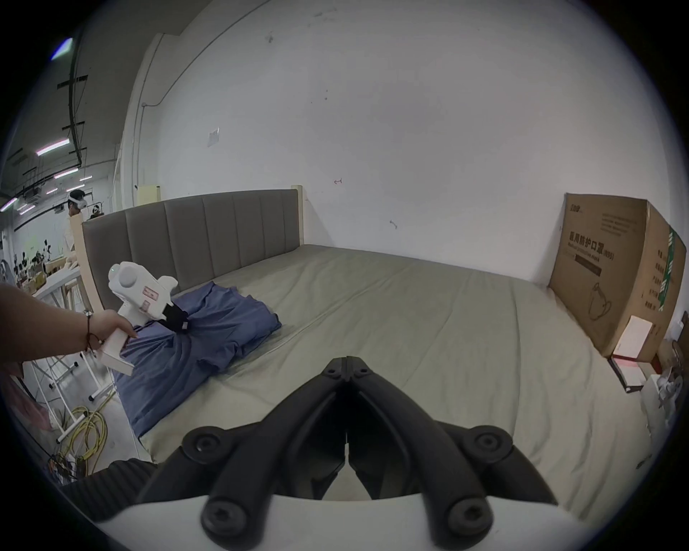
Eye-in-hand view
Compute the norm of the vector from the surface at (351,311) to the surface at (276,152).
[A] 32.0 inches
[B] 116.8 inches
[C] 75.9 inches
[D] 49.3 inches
D
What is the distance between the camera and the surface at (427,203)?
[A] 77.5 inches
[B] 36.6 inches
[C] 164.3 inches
B
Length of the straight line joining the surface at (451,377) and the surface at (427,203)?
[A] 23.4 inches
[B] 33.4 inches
B
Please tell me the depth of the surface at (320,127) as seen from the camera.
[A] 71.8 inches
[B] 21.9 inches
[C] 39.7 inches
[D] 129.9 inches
C
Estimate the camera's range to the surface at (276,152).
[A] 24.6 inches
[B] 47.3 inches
B
